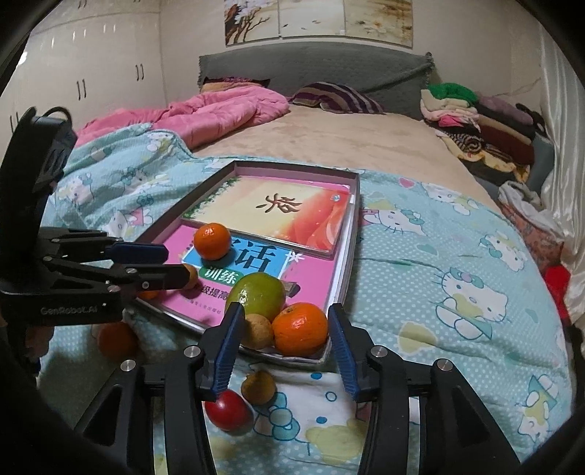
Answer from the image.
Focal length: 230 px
Which of the point at (221,133) or the point at (263,331) is the shorter distance from the camera?
The point at (263,331)

Estimate depth: the point at (303,390). In centimeters, please.
12.9cm

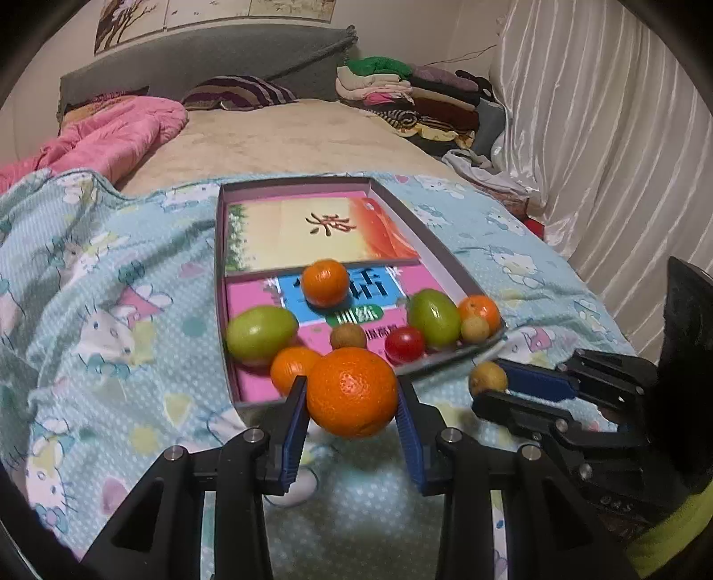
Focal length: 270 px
Which of the point at (514,162) or the point at (158,363) is the shorter distance from the camera?
The point at (158,363)

Estimate depth: the point at (164,424). In centimeters, please.
13.7cm

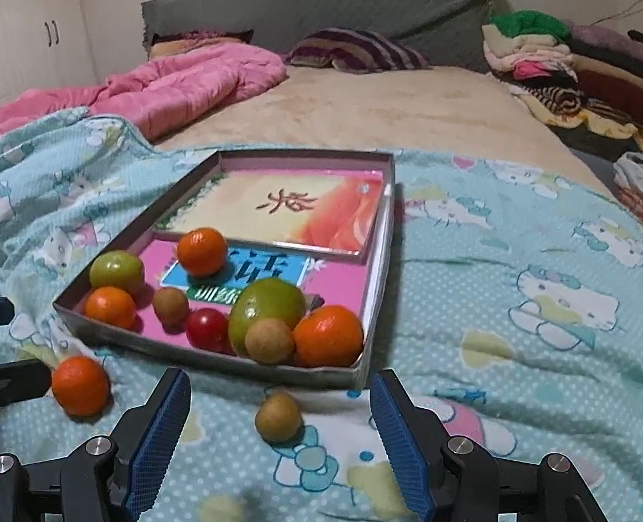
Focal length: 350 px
Which of the point at (464,391) or the point at (380,251) is the shorter distance from the camera?
The point at (464,391)

Estimate depth: the point at (271,466). In centimeters, please.
14.7cm

